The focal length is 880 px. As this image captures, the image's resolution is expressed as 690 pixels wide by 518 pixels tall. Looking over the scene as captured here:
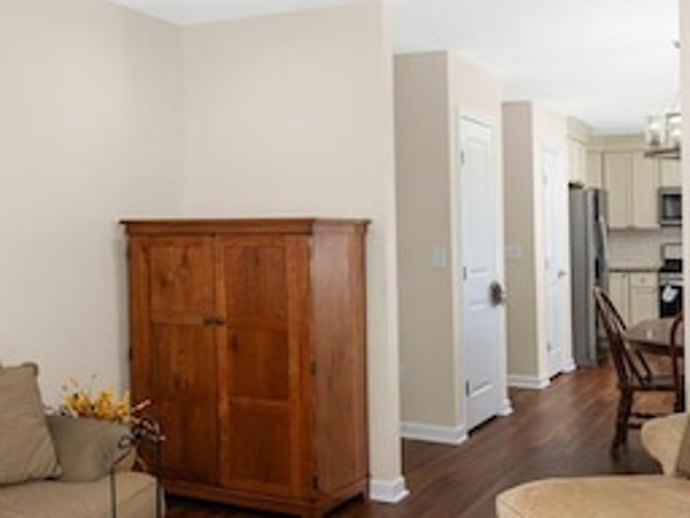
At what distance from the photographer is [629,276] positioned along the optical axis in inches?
382

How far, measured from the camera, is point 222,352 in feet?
13.3

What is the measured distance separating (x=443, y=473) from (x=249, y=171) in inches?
76.8

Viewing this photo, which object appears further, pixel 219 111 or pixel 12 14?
pixel 219 111

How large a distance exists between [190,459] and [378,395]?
0.98m

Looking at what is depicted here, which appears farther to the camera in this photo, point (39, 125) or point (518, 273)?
point (518, 273)

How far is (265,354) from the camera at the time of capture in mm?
3973

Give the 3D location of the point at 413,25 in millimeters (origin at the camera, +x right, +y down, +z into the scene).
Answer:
(361, -1269, 4794)

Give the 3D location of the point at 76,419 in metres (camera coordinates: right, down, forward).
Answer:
(-1.01, 0.60, 3.24)

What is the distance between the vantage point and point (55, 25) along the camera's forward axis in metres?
3.88

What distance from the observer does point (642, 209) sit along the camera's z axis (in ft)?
31.7

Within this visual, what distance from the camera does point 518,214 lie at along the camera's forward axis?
24.0 feet

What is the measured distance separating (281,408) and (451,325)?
1.76m

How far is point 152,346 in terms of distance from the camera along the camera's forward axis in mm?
4206

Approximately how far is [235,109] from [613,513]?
287cm

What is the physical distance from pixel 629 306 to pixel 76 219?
7.16 metres

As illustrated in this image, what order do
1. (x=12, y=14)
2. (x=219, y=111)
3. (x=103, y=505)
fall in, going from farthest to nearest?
(x=219, y=111), (x=12, y=14), (x=103, y=505)

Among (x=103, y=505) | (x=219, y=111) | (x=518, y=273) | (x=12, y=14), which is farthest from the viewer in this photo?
(x=518, y=273)

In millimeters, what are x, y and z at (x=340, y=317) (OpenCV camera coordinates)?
(-30, 270, 4142)

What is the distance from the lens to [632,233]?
983 centimetres

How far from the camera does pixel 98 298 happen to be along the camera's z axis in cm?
415

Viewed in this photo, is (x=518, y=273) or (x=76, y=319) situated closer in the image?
(x=76, y=319)

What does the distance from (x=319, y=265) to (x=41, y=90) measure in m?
1.47
